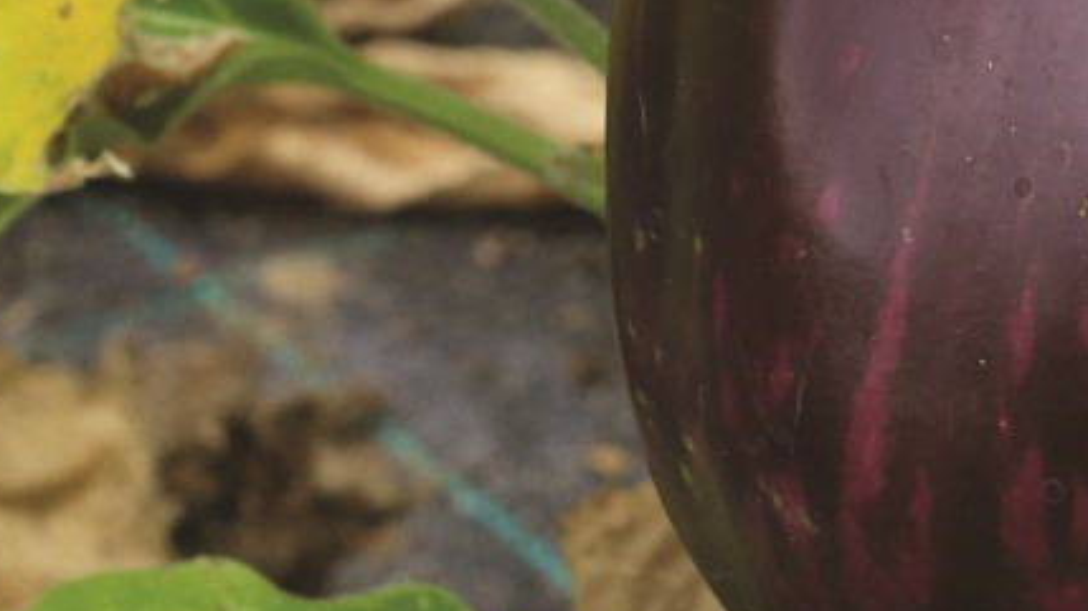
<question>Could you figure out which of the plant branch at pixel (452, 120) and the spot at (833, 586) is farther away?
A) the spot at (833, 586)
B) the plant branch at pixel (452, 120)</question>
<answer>B</answer>
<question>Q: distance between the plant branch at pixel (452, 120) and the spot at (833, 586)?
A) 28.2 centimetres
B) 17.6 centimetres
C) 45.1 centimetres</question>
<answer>B</answer>
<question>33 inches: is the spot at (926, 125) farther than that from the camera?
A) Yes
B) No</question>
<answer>B</answer>
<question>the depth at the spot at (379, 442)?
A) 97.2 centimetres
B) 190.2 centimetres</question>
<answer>A</answer>
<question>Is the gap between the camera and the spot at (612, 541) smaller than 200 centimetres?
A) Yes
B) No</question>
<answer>A</answer>
